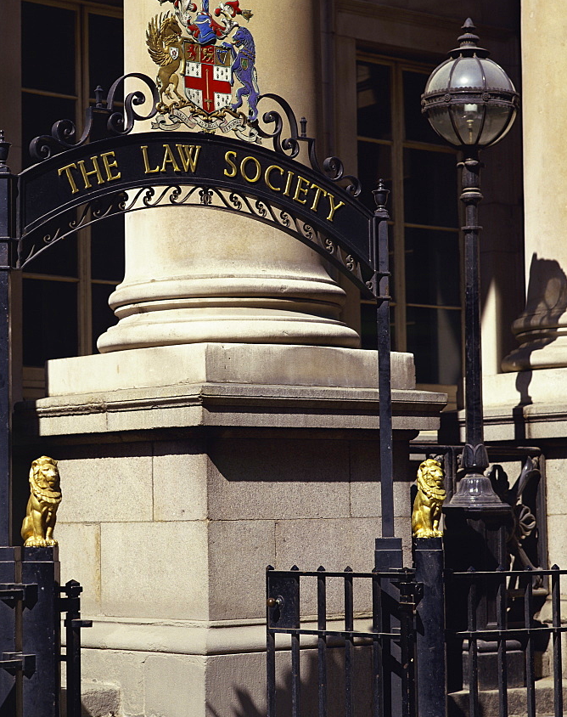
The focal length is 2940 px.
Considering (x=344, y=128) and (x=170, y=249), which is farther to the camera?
(x=344, y=128)

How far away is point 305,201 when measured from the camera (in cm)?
1591

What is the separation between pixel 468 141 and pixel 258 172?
391 cm

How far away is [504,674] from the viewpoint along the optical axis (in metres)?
15.0

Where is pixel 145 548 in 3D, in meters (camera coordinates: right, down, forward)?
(-0.84, 1.15, 17.88)

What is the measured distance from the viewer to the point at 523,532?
22.7 m

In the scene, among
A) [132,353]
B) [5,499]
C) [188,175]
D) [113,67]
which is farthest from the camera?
[113,67]

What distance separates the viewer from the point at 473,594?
14.5 m

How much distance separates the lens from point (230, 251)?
18.9 meters

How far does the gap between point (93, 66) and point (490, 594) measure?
962cm

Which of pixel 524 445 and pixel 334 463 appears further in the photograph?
pixel 524 445

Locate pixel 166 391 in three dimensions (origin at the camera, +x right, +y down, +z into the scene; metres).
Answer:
(-0.70, 0.20, 17.60)

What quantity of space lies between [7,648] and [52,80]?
1577 cm

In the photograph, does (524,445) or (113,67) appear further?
(113,67)

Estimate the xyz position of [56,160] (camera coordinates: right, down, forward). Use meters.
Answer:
(-1.11, -0.97, 14.30)

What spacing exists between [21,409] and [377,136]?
523 inches

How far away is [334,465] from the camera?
61.1 feet

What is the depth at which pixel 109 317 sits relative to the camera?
28231mm

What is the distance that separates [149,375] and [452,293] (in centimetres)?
1564

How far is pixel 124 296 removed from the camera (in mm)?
19309

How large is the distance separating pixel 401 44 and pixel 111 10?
4.60m

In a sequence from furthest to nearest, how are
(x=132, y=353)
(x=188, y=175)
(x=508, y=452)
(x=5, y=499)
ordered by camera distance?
1. (x=508, y=452)
2. (x=132, y=353)
3. (x=188, y=175)
4. (x=5, y=499)

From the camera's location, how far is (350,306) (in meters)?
30.6
